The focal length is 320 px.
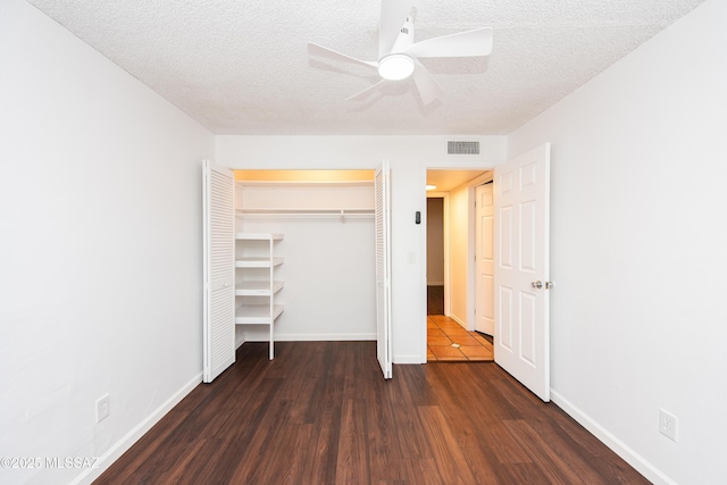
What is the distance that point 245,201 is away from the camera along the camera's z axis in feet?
13.7

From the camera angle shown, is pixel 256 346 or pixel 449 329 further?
pixel 449 329

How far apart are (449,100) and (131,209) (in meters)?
2.47

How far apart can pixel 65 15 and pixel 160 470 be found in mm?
2491

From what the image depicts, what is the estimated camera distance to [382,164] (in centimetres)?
292

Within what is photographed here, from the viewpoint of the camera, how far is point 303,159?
11.3 ft

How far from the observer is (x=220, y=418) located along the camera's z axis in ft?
7.73

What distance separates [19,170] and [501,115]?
3.28 metres

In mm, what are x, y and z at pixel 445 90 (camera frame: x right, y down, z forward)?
(623, -1152, 2385)

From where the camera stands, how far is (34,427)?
147 centimetres

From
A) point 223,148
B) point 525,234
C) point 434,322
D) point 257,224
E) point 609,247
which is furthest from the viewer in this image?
point 434,322

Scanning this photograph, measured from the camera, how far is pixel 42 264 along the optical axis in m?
1.51

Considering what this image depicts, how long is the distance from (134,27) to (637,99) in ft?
9.36

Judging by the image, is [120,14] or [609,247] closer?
[120,14]

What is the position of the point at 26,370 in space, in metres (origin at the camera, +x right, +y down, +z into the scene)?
(-1.54, 0.59, 1.44)

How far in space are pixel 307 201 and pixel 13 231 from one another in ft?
9.63

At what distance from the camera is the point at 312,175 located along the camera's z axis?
13.9ft

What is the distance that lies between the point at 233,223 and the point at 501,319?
299cm

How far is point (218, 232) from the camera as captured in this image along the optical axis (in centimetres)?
308

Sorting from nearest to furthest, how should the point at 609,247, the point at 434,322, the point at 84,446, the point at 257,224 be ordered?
the point at 84,446 < the point at 609,247 < the point at 257,224 < the point at 434,322

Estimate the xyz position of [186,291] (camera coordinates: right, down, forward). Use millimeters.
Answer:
(-1548, 428, 2762)

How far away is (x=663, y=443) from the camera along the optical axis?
1694 mm

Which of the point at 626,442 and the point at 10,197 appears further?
the point at 626,442
